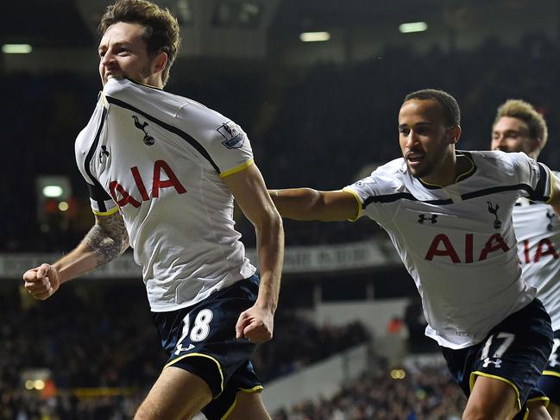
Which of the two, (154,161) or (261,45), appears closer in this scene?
(154,161)

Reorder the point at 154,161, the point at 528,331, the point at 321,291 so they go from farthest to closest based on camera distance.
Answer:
the point at 321,291, the point at 528,331, the point at 154,161

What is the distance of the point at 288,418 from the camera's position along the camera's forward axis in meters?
19.3

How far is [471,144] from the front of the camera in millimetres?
25578

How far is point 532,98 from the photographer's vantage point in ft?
85.0

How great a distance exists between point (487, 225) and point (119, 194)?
1.65m

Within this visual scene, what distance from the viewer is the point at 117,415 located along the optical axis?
19094 millimetres

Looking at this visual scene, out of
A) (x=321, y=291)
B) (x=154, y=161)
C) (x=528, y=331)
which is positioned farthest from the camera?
(x=321, y=291)

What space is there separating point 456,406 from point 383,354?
8.12m

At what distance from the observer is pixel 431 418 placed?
55.1ft

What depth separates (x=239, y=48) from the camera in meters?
28.7

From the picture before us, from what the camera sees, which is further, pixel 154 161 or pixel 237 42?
pixel 237 42

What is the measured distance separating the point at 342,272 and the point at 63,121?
946cm

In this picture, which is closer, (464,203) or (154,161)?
(154,161)

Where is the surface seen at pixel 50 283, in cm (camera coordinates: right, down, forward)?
(-84, 27, 348)

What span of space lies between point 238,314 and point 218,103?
24.5 metres

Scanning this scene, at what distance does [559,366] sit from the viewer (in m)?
4.95

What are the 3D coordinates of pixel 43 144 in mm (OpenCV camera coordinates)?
(-6936, -1924, 27797)

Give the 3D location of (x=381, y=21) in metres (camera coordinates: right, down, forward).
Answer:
(3.29, -6.09, 30.66)

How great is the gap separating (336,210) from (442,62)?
83.1 feet

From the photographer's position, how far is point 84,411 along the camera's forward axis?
1891 centimetres

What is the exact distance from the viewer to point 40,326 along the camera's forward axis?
24.8 metres

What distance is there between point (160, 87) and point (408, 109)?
3.91 feet
